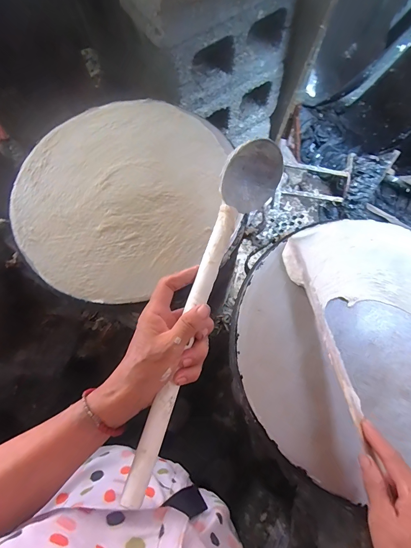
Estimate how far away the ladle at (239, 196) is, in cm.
33.0
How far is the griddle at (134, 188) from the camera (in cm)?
51.2
